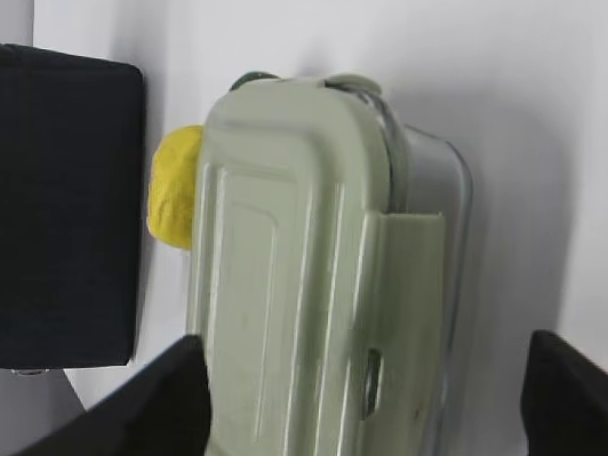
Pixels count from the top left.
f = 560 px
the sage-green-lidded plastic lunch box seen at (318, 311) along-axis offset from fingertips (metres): 0.023
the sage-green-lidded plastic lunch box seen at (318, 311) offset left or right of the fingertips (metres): left by 0.011
